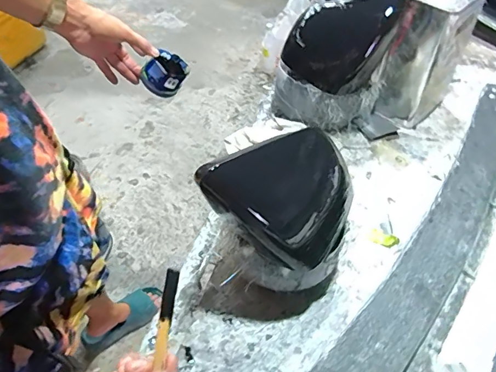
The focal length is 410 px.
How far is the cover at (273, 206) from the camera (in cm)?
49.0
